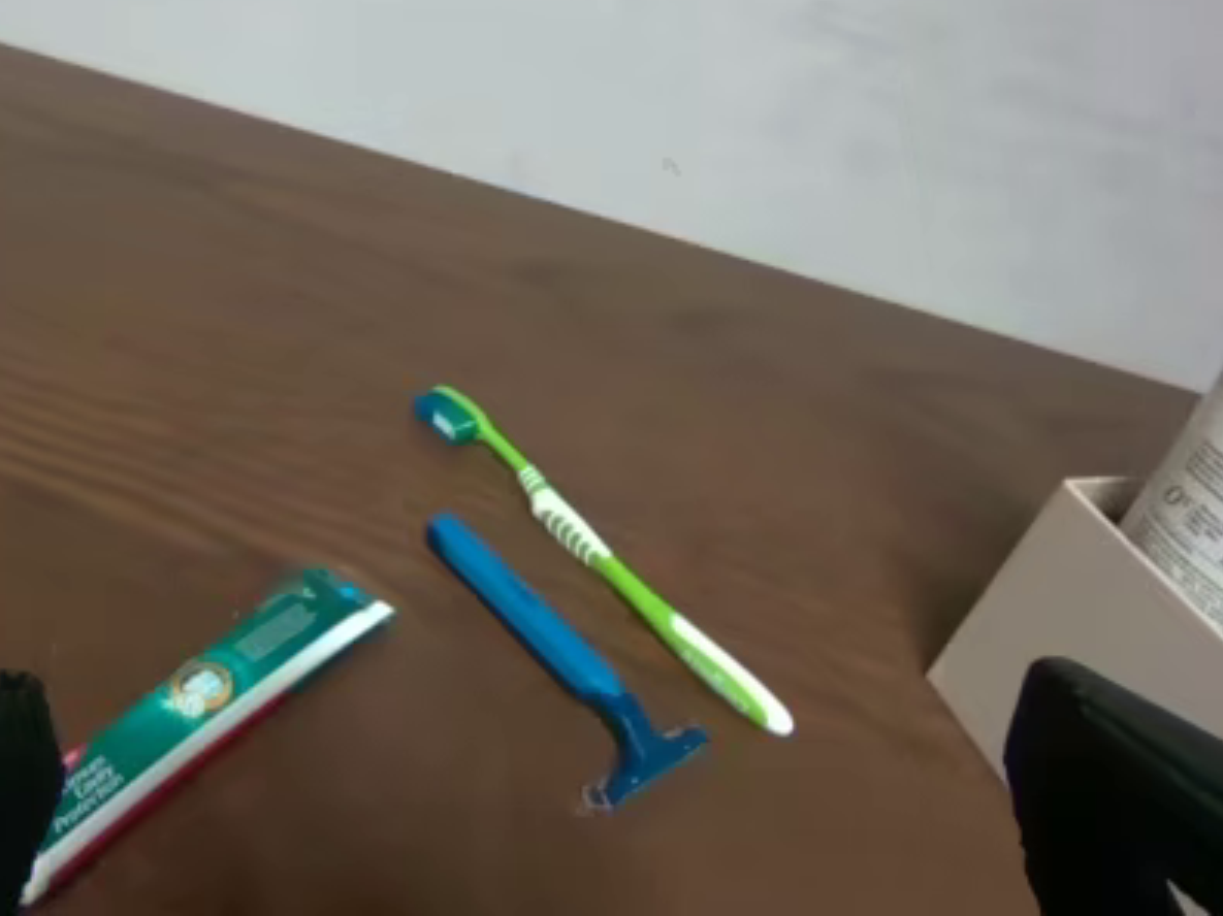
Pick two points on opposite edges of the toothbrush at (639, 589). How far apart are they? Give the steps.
Actual span ≈ 18.0 cm
Opposite edges: (430, 394), (790, 730)
Span in the image = sqrt((790 - 430)^2 + (730 - 394)^2) = 492 px
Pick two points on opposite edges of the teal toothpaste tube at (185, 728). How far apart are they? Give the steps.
Actual span ≈ 2.0 cm
Opposite edges: (154, 690), (205, 752)
Span in the image = sqrt((205 - 154)^2 + (752 - 690)^2) = 80 px
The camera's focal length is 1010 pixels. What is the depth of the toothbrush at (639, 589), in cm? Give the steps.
Distance = focal length * actual span / span in the image = 1010 * 18.0 / 492 = 37.0 cm
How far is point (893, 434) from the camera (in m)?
0.49
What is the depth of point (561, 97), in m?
0.58
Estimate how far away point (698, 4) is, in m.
0.55
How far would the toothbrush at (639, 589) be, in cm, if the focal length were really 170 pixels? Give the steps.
Distance = focal length * actual span / span in the image = 170 * 18.0 / 492 = 6.2 cm
